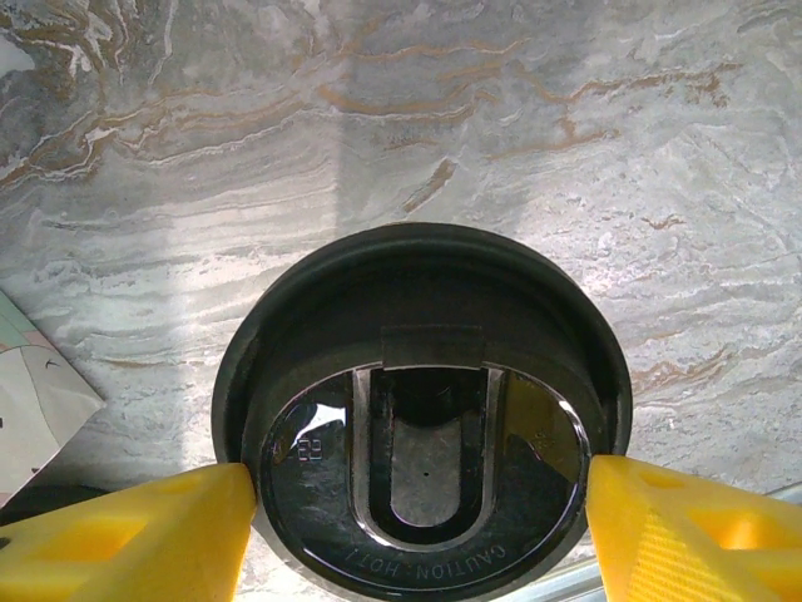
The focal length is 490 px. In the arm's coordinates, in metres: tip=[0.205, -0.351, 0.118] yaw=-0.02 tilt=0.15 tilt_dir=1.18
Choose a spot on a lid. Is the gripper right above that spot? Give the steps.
Lid: pixel (420, 415)
Spot straight below the gripper: (414, 486)
Error right in the image ≈ 0.001 m
Error up in the image ≈ 0.014 m
Image right, in the arm's axes = (cos(yaw), sin(yaw)) = (cos(-0.02), sin(-0.02)) = (1.000, -0.020)
Image up, in the arm's axes = (-sin(yaw), cos(yaw)) = (0.020, 1.000)
Move = error right × image right + error up × image up = 0.001 × (1.000, -0.020) + 0.014 × (0.020, 1.000) = (0.001, 0.014) m
Target = tip + move = (0.205, -0.351) + (0.001, 0.014) = (0.206, -0.337) m
Distance to move = √(0.001² + 0.014²) = 0.014 m
Lined up (within 0.02 m)? 0.014 < 0.02, so yes
